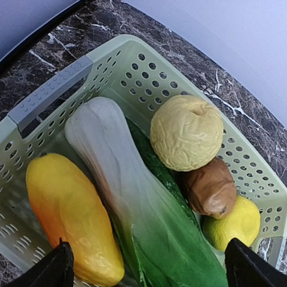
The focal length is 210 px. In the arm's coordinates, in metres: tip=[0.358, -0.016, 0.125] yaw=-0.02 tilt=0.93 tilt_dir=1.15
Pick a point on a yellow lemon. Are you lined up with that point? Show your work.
Yellow lemon: pixel (234, 222)
Where the gripper would land if it went straight down: (117, 245)
Error right in the picture: about 0.139 m
Error up in the picture: about 0.013 m
Picture right, in the arm's axes = (cos(yaw), sin(yaw)) = (cos(-0.02), sin(-0.02)) = (1.000, -0.020)
Picture up, in the arm's axes = (-sin(yaw), cos(yaw)) = (0.020, 1.000)
Move = error right * picture right + error up * picture up = 0.139 * (1.000, -0.020) + 0.013 * (0.020, 1.000) = (0.139, 0.010) m
Goal = tip + move = (0.358, -0.016) + (0.139, 0.010) = (0.497, -0.006) m
Length of the move = sqrt(0.139^2 + 0.010^2) = 0.139 m
Lined up (within 0.02 m)? 0.139 >= 0.02, so no
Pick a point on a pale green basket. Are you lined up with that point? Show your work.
Pale green basket: pixel (49, 95)
Where the gripper would land if it went straight down: (117, 245)
Error right in the picture: about -0.062 m
Error up in the picture: about 0.096 m
Picture right, in the arm's axes = (cos(yaw), sin(yaw)) = (cos(-0.02), sin(-0.02)) = (1.000, -0.020)
Picture up, in the arm's axes = (-sin(yaw), cos(yaw)) = (0.020, 1.000)
Move = error right * picture right + error up * picture up = -0.062 * (1.000, -0.020) + 0.096 * (0.020, 1.000) = (-0.060, 0.097) m
Goal = tip + move = (0.358, -0.016) + (-0.060, 0.097) = (0.298, 0.081) m
Length of the move = sqrt((-0.060)^2 + 0.097^2) = 0.114 m
Lined up (within 0.02 m)? 0.114 >= 0.02, so no
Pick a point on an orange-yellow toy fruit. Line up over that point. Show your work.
Orange-yellow toy fruit: pixel (73, 209)
Where the gripper would land if it went straight down: (117, 245)
Error right in the picture: about -0.032 m
Error up in the picture: about 0.023 m
Picture right, in the arm's axes = (cos(yaw), sin(yaw)) = (cos(-0.02), sin(-0.02)) = (1.000, -0.020)
Picture up, in the arm's axes = (-sin(yaw), cos(yaw)) = (0.020, 1.000)
Move = error right * picture right + error up * picture up = -0.032 * (1.000, -0.020) + 0.023 * (0.020, 1.000) = (-0.032, 0.024) m
Goal = tip + move = (0.358, -0.016) + (-0.032, 0.024) = (0.326, 0.008) m
Length of the move = sqrt((-0.032)^2 + 0.024^2) = 0.040 m
Already lined up (within 0.02 m)? 0.040 >= 0.02, so no
